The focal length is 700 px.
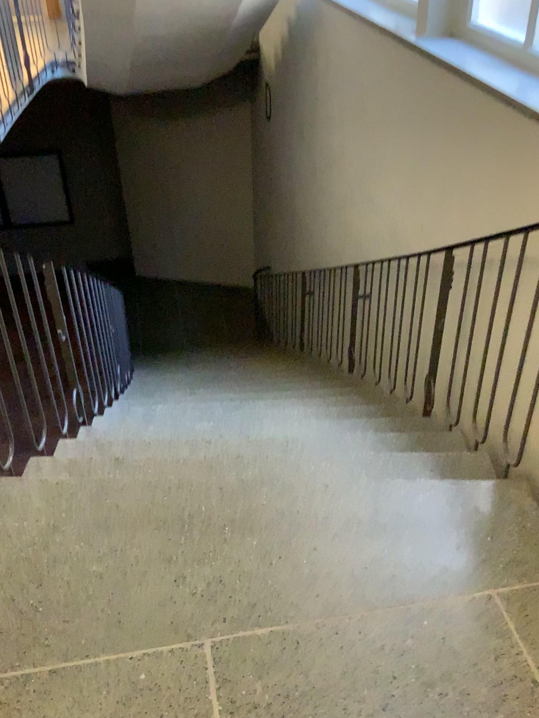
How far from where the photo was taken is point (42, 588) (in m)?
1.78

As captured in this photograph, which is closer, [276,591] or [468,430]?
[276,591]

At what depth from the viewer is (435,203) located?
3531 mm

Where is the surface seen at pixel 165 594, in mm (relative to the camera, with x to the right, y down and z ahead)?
(-262, 592, 1759)

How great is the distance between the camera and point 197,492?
216cm

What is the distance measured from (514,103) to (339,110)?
2219 millimetres

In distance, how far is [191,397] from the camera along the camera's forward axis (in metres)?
3.61

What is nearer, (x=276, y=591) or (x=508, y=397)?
(x=276, y=591)

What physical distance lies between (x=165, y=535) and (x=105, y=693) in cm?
47

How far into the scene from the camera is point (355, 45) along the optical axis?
428 centimetres

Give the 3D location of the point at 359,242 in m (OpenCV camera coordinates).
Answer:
(0.59, -0.77, 4.65)

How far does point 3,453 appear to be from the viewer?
7.17 ft

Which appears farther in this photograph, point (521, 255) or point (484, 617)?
point (521, 255)

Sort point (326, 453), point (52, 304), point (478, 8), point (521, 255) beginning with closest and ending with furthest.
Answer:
point (521, 255), point (326, 453), point (52, 304), point (478, 8)

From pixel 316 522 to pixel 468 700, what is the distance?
0.61 meters

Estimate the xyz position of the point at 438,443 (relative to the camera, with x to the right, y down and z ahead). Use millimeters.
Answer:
(652, 326, 2719)

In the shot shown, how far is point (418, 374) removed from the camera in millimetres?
3563

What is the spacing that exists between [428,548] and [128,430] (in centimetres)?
141

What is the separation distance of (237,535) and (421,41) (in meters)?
2.70

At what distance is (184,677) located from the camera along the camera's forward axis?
5.16 feet

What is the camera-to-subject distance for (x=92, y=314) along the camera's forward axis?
11.7 ft

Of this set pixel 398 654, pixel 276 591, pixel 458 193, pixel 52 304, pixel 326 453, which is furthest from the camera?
pixel 458 193

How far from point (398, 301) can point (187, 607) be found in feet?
8.23
